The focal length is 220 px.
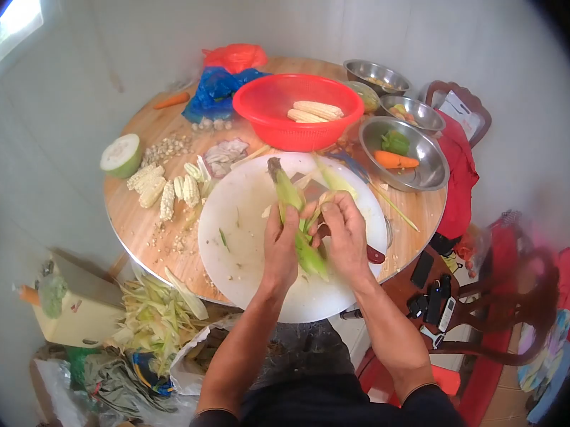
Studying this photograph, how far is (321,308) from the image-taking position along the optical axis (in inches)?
15.06

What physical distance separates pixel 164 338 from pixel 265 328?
0.603m

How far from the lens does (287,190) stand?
33.6 centimetres

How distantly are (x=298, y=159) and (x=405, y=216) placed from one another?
1.072 ft

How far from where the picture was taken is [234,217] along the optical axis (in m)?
0.475

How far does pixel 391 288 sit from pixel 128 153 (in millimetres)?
999

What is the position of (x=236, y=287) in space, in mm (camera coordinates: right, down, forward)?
(-92, 144, 401)

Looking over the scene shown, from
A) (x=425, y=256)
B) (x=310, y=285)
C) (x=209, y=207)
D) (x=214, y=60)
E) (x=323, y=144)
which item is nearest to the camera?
(x=310, y=285)

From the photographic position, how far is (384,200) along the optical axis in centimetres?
55.1

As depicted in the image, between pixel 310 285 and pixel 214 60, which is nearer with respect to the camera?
pixel 310 285

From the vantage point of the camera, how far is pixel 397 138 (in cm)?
61.3

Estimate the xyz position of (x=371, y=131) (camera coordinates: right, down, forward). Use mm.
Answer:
(267, -250, 606)

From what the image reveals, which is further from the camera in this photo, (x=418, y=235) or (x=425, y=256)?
(x=425, y=256)

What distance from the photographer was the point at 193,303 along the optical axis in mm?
394

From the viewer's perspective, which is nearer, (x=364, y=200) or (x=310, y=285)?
(x=310, y=285)

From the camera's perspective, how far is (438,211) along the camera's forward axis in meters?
0.538

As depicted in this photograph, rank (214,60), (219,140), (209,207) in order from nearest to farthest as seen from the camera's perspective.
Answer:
(209,207) < (219,140) < (214,60)

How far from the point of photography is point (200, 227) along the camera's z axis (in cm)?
46.7

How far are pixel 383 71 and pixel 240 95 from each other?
0.760 m

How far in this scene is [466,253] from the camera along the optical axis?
3.666 feet

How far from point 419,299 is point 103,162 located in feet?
4.011

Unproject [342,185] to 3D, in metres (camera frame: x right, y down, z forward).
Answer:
(0.138, -0.068, 0.512)

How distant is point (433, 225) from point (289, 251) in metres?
0.455
